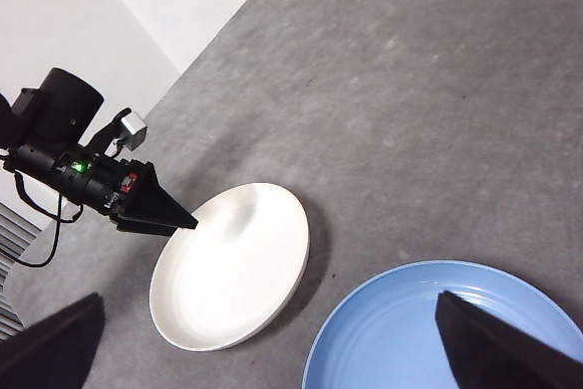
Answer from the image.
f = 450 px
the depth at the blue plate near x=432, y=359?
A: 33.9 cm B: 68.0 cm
A
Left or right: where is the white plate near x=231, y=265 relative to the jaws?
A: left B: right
A
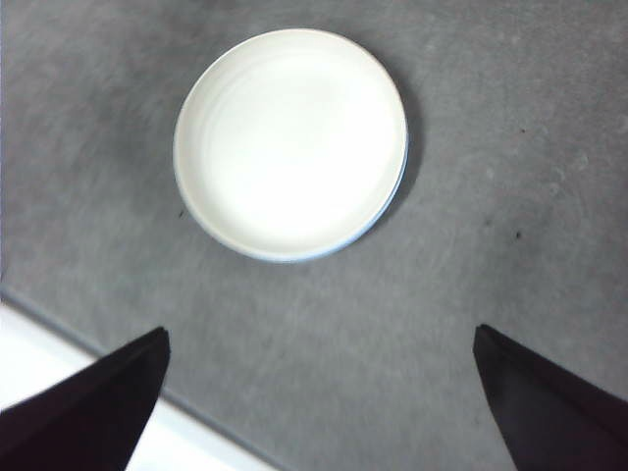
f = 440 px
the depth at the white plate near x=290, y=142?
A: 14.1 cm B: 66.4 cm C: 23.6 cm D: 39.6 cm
D
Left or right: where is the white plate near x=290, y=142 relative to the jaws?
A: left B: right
A
